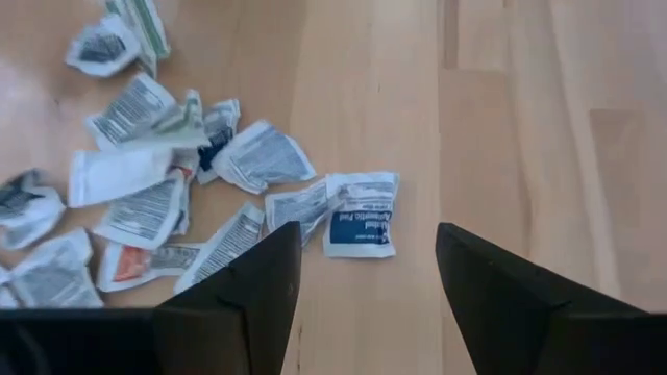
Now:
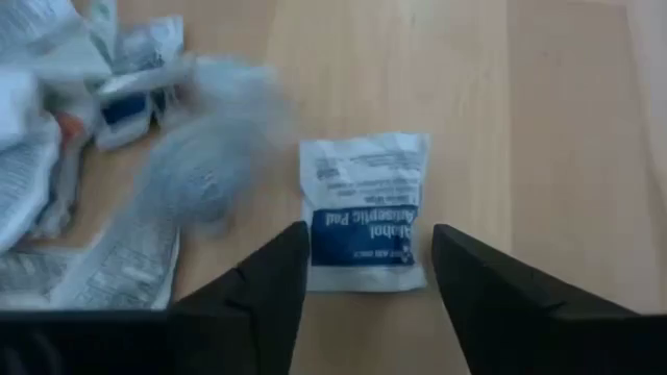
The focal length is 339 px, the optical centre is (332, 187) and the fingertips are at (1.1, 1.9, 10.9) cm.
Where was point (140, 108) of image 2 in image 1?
[221, 159]
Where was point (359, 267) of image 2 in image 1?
[357, 244]
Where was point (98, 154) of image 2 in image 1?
[199, 187]
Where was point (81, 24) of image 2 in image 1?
[181, 110]
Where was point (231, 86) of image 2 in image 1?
[273, 143]
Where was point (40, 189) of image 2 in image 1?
[176, 209]
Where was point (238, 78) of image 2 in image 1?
[276, 137]
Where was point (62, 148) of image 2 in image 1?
[184, 185]
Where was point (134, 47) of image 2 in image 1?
[212, 121]
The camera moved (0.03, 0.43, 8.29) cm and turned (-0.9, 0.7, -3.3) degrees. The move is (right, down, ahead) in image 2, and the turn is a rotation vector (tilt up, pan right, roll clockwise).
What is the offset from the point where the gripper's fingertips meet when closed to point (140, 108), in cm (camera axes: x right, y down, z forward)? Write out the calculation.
Match in image 1: (221, 159)
Lens distortion: small
With the camera's turn undone = (221, 159) rotated by (0.9, -0.7, 3.3) degrees = (218, 147)
Shift in x = 218 − 140 = 78 px
Pixels from centre = 218 − 332 = -114 px
Depth = (focal length × move right − pixels from centre × move ahead) ÷ shift = (339 × 0.03 − (-114) × 8.29) ÷ 78 = (10.17 − (-945.06)) ÷ 78 = 955.23 ÷ 78 = 12.2 cm
Right of the camera = (x − centre x) × depth ÷ focal length = (140 − 332) × 12.2 ÷ 339 = -6.9 cm
Down from the camera = (y − centre y) × depth ÷ focal length = (108 − 187) × 12.2 ÷ 339 = -2.8 cm
From the fingertips = (right, down, depth) − fingertips = (-6.9, -2.8, 12.2) − (1.1, 1.9, 10.9) = (-8.0, -4.7, 1.3) cm
Between the fingers? no
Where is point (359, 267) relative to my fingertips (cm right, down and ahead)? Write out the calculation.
Match in image 1: (357, 244)
Lens distortion: small
With the camera's turn undone = (357, 244) rotated by (0.9, -0.7, 3.3) degrees = (350, 240)
Shift in y = 240 − 267 = -27 px
Pixels from centre = 240 − 187 = 53 px
Depth = (focal length × move down − pixels from centre × move ahead) ÷ shift = (339 × 0.43 − 53 × 8.29) ÷ (-27) = (145.77 − 439.37) ÷ (-27) = -293.6 ÷ (-27) = 10.9 cm
Right of the camera = (x − centre x) × depth ÷ focal length = (359 − 332) × 10.9 ÷ 339 = 0.9 cm
Down from the camera = (y − centre y) × depth ÷ focal length = (267 − 187) × 10.9 ÷ 339 = 2.6 cm
From the fingertips = (right, down, depth) − fingertips = (0.9, 2.6, 10.9) − (1.1, 1.9, 10.9) = (-0.2, 0.7, 0.0) cm
Between the fingers? yes
